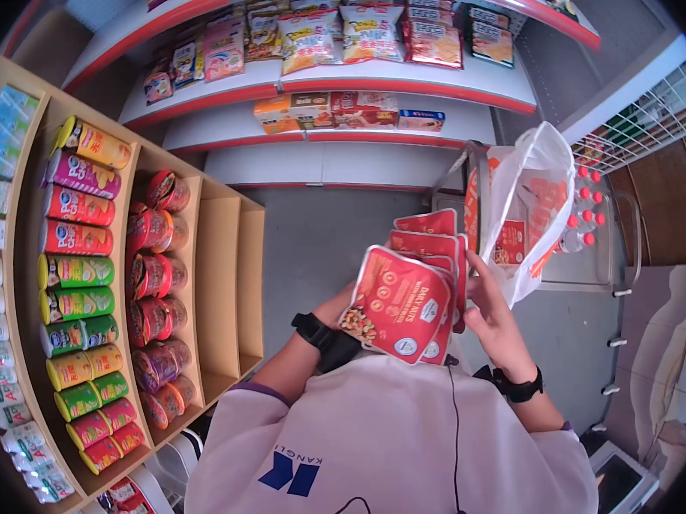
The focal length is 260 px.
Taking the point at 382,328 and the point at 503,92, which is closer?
the point at 382,328

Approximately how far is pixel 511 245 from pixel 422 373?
0.530 meters

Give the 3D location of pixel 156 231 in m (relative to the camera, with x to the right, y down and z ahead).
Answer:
(-0.520, -0.067, 0.597)

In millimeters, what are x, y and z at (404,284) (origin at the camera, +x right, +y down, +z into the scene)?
(69, 32, 289)

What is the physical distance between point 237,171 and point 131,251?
881 millimetres

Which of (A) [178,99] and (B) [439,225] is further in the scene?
(A) [178,99]

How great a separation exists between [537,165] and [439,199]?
2.095 ft

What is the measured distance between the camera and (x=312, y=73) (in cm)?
53.9

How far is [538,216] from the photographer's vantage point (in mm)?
607

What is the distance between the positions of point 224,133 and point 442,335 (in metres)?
0.982

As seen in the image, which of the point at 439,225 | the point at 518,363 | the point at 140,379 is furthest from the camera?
the point at 140,379

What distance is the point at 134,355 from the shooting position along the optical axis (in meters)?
0.553

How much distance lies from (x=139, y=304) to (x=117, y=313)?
0.109 metres

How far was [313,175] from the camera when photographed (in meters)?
1.231

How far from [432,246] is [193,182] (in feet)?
2.549

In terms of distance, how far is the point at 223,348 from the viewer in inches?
39.39

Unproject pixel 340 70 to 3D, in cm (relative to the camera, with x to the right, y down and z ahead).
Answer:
(-0.6, -46.3, 53.4)

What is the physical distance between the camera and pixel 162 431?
1.758ft

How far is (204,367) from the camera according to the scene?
96.9cm

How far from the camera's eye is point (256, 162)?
126.1cm

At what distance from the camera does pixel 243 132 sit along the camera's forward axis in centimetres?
83.3

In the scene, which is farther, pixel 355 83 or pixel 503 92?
pixel 355 83

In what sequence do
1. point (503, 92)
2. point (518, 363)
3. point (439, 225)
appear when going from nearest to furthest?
point (518, 363) < point (439, 225) < point (503, 92)
